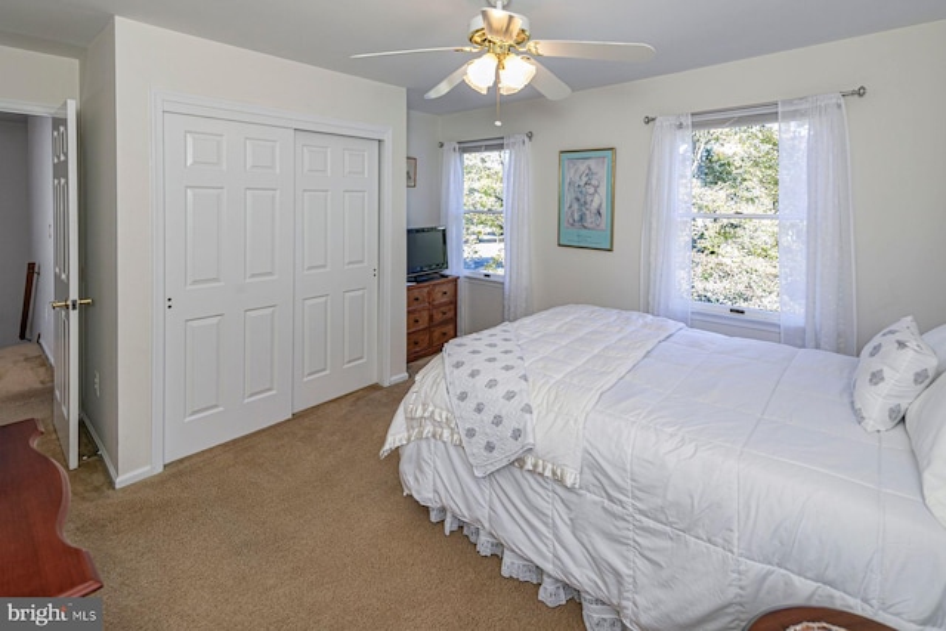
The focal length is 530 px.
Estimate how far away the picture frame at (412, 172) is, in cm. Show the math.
Opposite edges: (411, 156), (411, 188)
Actual size ≈ 31.6 cm
Size in pixels = 188 − 156 = 32 px
Depth = focal length × actual size ÷ size in pixels = 530 × 31.6 ÷ 32 = 523.4 cm
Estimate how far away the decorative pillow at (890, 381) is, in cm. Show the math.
Opposite edges: (921, 335), (856, 417)
Actual size ≈ 34.7 cm
Size in pixels = √((921 − 856)² + (417 − 335)²) = 105 px
Depth = focal length × actual size ÷ size in pixels = 530 × 34.7 ÷ 105 = 175.2 cm
